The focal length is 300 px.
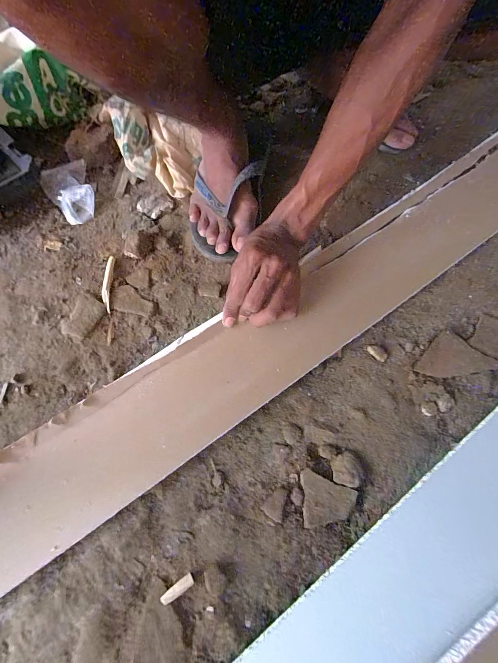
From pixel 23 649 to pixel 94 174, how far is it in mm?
587

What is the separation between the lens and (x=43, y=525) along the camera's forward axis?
268 mm

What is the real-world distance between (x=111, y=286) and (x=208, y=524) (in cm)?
31.6

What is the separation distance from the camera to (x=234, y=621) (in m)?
0.251

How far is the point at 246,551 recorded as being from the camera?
0.276 m

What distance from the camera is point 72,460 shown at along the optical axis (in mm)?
295

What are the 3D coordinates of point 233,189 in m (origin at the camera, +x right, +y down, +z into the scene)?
(-0.022, -0.195, 0.416)

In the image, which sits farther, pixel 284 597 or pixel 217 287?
pixel 217 287

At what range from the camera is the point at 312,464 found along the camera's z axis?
31.1cm

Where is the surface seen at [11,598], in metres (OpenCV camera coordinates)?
(-0.198, 0.224, 0.254)

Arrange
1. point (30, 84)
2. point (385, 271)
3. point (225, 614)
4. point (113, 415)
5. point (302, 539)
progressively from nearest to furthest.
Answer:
point (225, 614), point (302, 539), point (113, 415), point (385, 271), point (30, 84)

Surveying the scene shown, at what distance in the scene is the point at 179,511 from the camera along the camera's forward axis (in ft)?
0.946

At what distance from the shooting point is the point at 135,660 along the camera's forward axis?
233mm

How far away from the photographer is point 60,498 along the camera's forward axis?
11.02 inches

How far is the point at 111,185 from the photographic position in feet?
1.707

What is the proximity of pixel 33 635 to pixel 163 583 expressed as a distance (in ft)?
0.337

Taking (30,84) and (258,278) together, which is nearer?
(258,278)

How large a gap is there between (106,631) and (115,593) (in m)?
0.022

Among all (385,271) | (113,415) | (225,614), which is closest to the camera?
(225,614)

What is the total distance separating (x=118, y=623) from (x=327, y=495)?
203mm

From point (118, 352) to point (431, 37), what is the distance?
0.434m

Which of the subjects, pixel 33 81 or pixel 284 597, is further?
pixel 33 81

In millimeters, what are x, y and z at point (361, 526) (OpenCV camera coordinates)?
(109, 189, 293)
